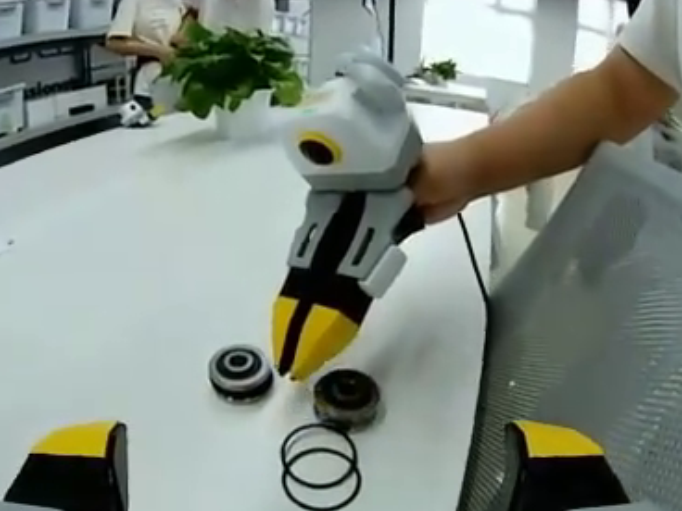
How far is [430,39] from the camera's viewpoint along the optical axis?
14.951 ft

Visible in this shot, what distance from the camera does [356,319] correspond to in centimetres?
23.6

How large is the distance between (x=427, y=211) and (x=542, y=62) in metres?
5.212

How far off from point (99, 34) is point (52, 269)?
2.222 m

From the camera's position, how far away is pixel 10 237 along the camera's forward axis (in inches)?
17.24

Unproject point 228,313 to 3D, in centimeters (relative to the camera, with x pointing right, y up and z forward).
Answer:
(-9.8, -5.1, 33.2)

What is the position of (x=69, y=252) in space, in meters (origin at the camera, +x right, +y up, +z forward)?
(-0.343, 0.003, 0.412)

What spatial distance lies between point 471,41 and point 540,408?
5316mm

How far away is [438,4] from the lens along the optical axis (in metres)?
4.325

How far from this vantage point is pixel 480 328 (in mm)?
329

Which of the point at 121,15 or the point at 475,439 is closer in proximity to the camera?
the point at 475,439

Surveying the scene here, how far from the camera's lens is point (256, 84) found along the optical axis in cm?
85.5

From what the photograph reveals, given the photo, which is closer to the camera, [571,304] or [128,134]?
[571,304]

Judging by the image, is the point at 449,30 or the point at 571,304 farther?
the point at 449,30

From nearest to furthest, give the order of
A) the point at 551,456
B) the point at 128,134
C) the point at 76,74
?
the point at 551,456 → the point at 128,134 → the point at 76,74

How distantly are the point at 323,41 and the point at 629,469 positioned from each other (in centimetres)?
568.0

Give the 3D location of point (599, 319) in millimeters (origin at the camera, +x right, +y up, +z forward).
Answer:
(165, -41, 209)

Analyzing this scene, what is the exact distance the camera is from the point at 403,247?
0.461m

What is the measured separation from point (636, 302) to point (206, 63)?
90.3 cm

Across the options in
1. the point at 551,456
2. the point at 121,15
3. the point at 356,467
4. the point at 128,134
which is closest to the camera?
the point at 551,456

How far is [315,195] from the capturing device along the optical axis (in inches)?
11.26

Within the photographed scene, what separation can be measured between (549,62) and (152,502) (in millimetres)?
5491

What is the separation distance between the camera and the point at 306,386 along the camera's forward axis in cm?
26.5
